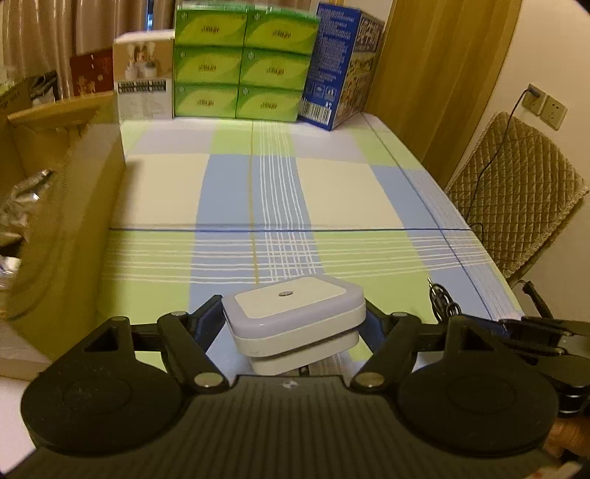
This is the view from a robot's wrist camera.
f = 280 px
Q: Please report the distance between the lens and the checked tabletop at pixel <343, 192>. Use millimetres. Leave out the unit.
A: 421
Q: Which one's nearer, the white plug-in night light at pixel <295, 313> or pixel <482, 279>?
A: white plug-in night light at pixel <295, 313>
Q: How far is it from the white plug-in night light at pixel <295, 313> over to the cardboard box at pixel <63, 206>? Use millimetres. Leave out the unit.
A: 194
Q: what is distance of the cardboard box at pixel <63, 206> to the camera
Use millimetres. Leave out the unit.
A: 161
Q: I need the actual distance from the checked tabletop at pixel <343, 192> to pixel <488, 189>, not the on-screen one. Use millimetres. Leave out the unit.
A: 654
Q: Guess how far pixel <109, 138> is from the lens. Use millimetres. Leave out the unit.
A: 277
